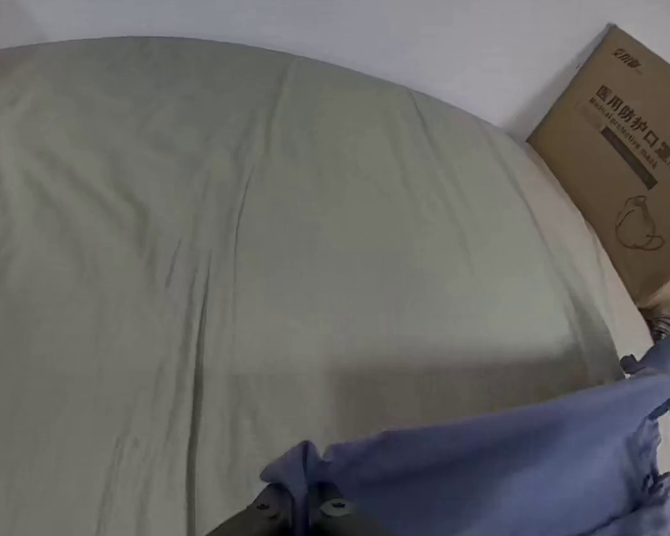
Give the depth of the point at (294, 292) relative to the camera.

0.298 m

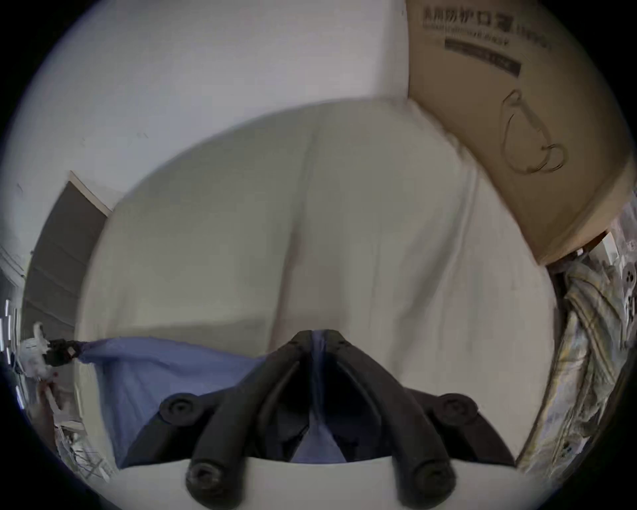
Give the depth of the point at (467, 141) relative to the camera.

0.251 m

